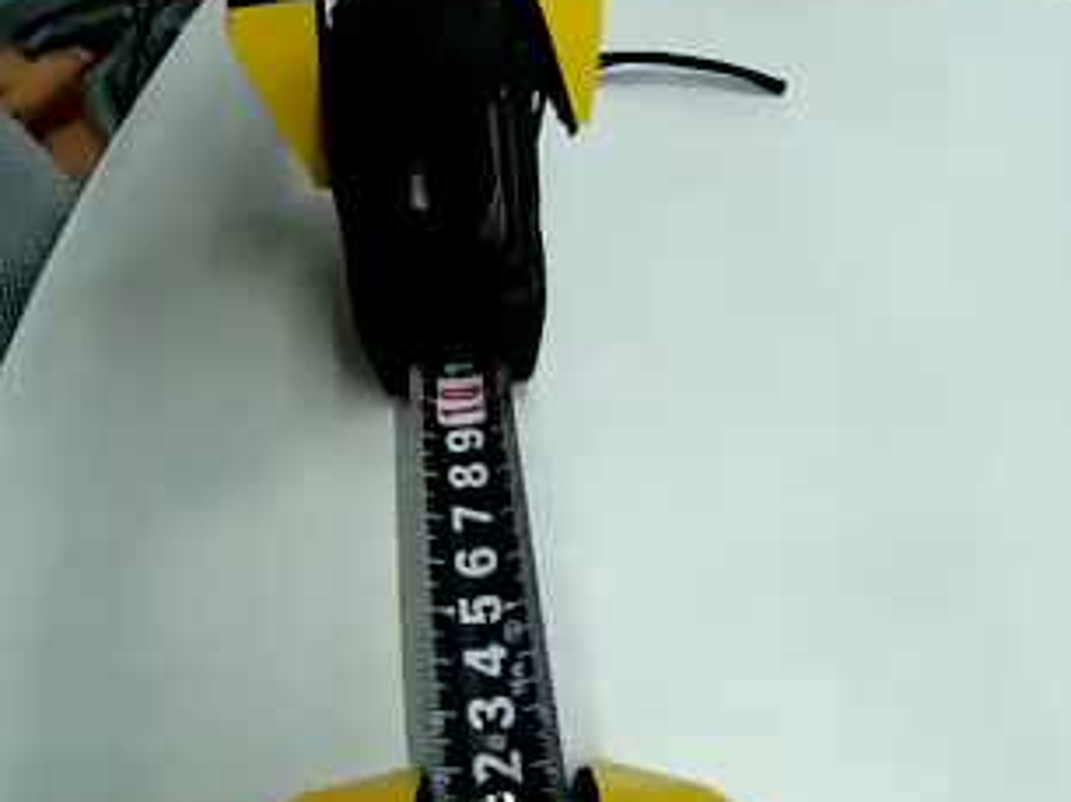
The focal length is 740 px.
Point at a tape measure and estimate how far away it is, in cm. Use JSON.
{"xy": [495, 768], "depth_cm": 11.3}
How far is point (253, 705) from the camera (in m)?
0.14
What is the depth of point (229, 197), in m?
0.24
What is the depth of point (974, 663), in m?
0.13
